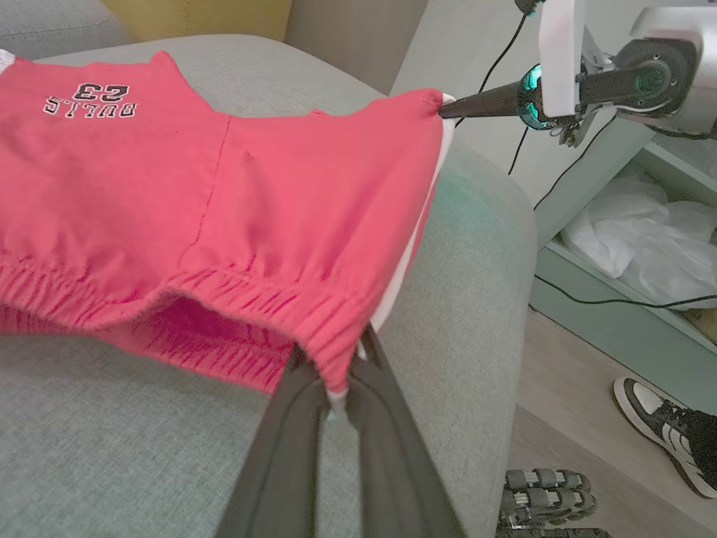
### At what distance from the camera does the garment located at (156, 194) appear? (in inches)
8.5 inches

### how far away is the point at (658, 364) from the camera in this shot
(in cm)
90.7 centimetres

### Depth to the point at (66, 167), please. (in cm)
21.0 centimetres

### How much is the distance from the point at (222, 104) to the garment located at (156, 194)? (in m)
0.168 metres

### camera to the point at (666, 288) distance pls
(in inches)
33.3 inches

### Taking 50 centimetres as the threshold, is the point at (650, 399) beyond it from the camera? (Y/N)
Y

